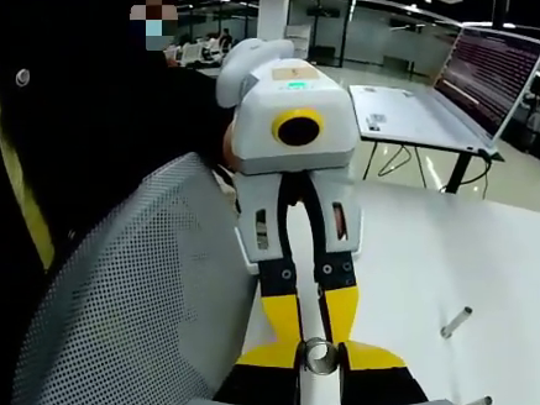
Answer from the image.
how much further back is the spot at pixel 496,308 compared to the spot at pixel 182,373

4.0 cm, approximately.

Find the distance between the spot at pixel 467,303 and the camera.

Maybe 26.7 cm.

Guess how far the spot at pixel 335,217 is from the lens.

16.4 cm from the camera.

